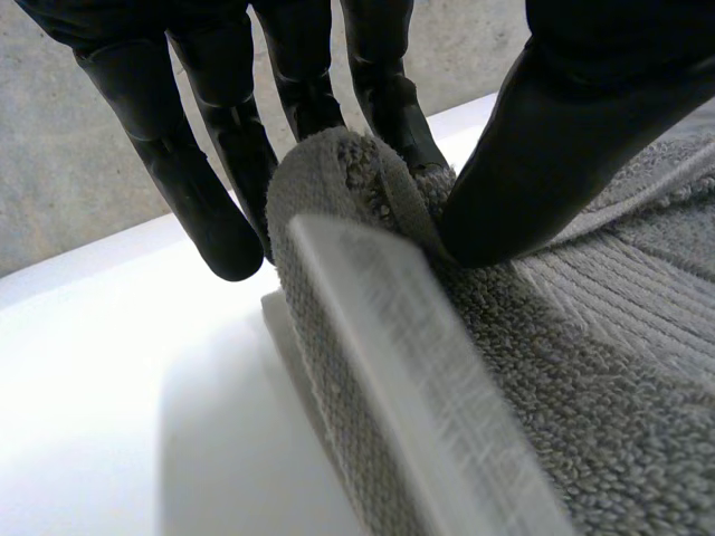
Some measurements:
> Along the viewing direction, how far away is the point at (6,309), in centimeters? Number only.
40.9
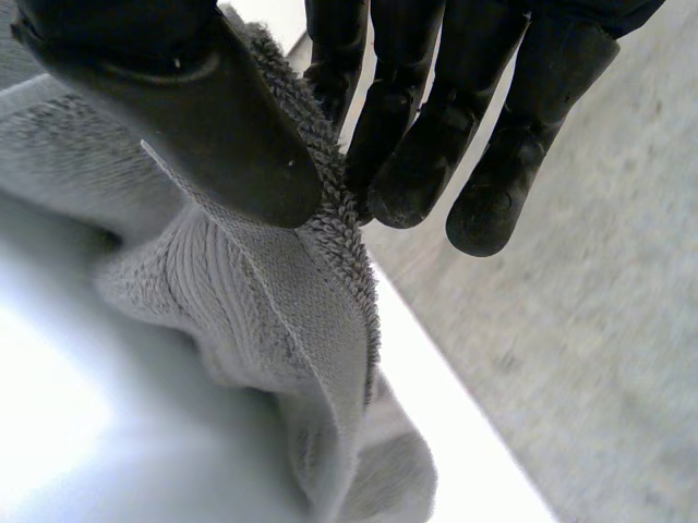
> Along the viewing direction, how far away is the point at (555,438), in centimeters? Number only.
53.1
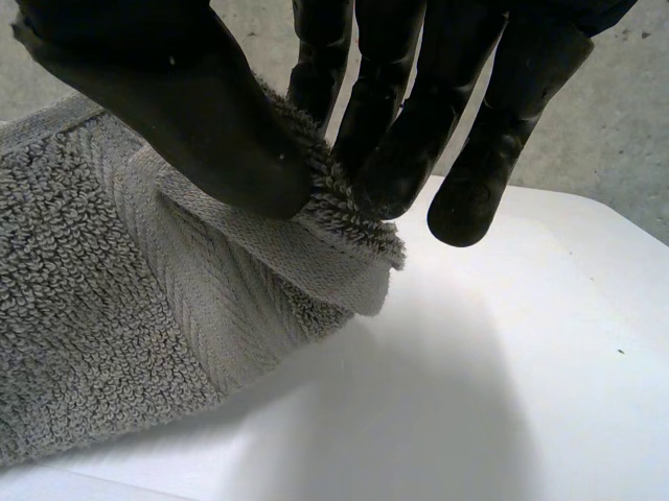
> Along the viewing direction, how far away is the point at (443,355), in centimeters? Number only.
21.4
